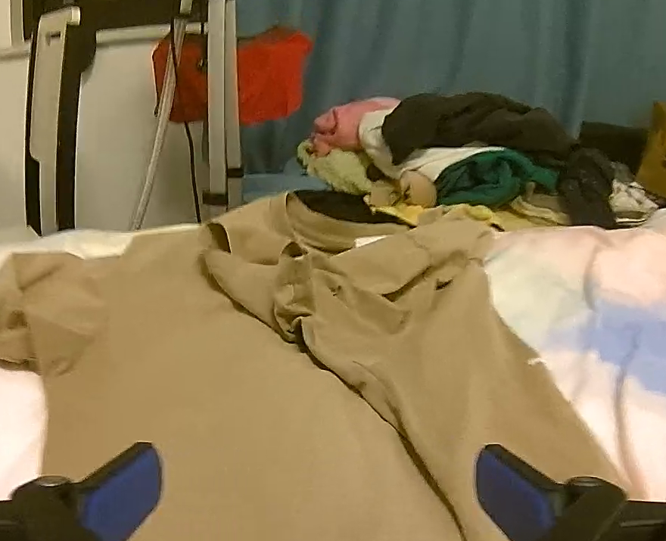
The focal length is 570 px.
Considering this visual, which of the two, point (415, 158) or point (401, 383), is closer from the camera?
point (401, 383)

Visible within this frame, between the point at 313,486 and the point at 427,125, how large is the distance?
3.509 feet

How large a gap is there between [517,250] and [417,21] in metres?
1.142

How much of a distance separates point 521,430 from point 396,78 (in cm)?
141.4

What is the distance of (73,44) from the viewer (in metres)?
0.989

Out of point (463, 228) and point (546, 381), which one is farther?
point (463, 228)

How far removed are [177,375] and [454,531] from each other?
0.214m

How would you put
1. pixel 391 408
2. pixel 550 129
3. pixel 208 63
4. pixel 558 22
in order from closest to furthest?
pixel 391 408
pixel 208 63
pixel 550 129
pixel 558 22

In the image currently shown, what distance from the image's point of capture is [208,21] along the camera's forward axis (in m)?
0.982

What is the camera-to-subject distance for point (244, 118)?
1.250 meters

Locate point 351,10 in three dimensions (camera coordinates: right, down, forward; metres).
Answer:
(0.055, -0.740, 1.488)

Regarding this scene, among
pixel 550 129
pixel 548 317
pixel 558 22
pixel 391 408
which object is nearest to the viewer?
pixel 391 408

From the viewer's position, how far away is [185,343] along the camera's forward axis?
1.339ft

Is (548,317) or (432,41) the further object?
(432,41)

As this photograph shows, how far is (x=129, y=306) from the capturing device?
44.0 centimetres

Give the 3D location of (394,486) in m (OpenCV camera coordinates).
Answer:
(0.035, 0.120, 0.296)

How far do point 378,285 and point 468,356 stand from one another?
116 mm

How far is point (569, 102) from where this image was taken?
1.650 metres

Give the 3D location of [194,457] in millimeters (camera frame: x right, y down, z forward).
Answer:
(-82, 110, 315)

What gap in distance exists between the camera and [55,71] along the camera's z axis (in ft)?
3.450

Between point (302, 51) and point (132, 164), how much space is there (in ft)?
2.463

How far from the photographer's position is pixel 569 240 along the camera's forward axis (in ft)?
2.212

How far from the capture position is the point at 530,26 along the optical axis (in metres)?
1.551
